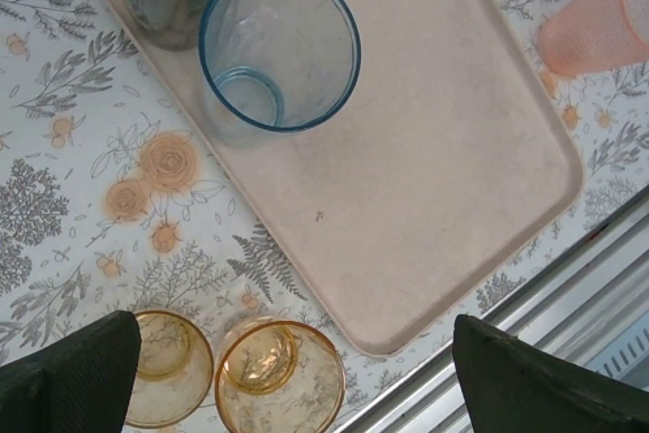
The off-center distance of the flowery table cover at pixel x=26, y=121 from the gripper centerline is 0.189 m left.
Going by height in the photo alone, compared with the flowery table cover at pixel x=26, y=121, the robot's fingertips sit lower.
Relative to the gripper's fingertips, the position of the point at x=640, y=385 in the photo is lower.
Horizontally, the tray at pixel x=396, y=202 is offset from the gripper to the right.
